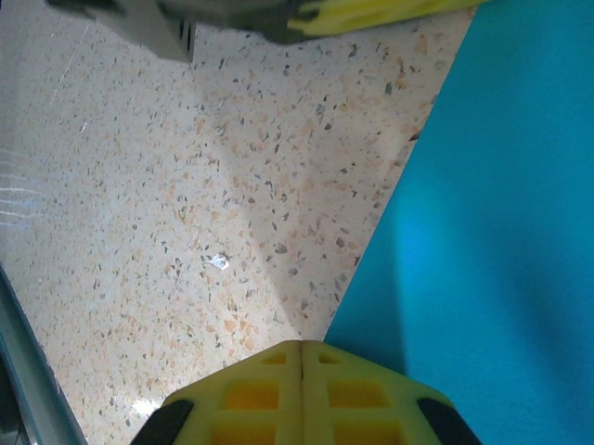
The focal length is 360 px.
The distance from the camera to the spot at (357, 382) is 7.2 cm.
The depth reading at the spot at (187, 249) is 13.9 cm.
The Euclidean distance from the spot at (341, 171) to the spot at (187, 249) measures 7.2 cm.
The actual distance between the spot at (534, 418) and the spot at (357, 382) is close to 3.1 cm.
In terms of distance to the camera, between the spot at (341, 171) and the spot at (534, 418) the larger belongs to the spot at (341, 171).
